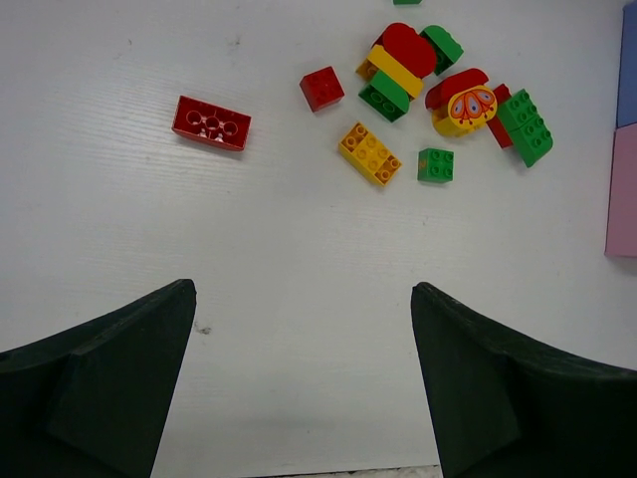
To be in the horizontal centre of the wrist-camera image, the square four-studded green brick at (x=434, y=161) would need to be nudged to the left.
Decreasing the gripper's distance from the green double brick at (x=383, y=94) requires a lateral move to the right.
